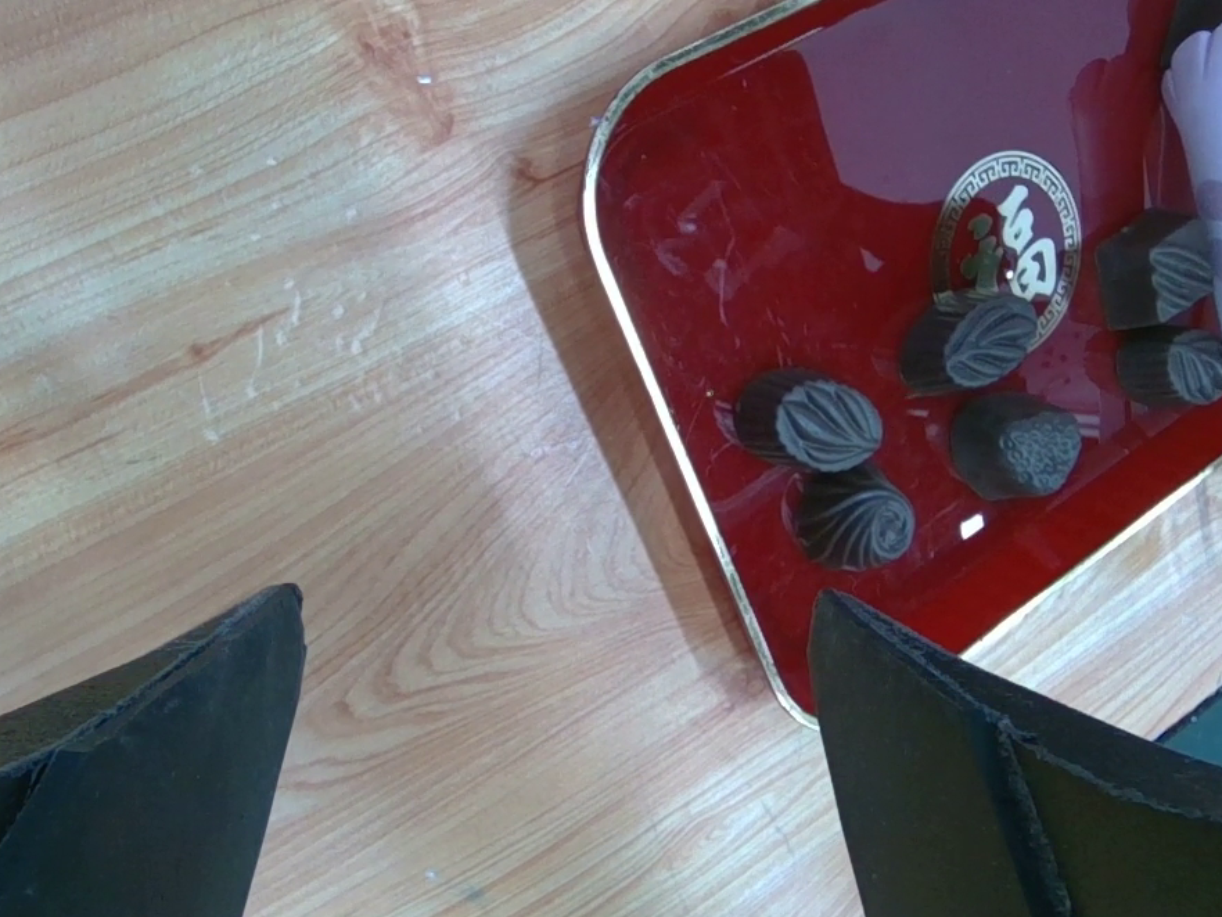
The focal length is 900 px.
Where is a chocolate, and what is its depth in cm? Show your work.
Pixel: (852, 518)
Edge pixels: (797, 529), (912, 509)
Size in the image = sqrt((912 - 797)^2 + (529 - 509)^2) = 117 px
Physical size ≈ 2.8 cm
Distance = focal length * physical size / size in the image = 900 * 2.8 / 117 = 21.5 cm
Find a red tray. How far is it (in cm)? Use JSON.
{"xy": [808, 148], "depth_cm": 21.3}
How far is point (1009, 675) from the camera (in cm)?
27.9
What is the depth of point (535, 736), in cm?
21.8
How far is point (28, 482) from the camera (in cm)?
16.6
